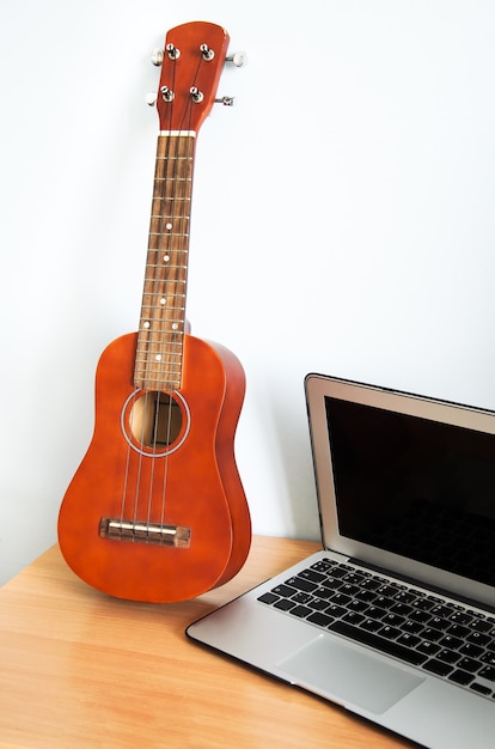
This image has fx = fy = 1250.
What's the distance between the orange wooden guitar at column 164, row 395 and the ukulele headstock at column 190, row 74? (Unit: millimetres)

285

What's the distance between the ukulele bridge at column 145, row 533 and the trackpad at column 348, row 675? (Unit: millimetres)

213

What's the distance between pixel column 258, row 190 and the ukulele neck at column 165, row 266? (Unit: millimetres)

127

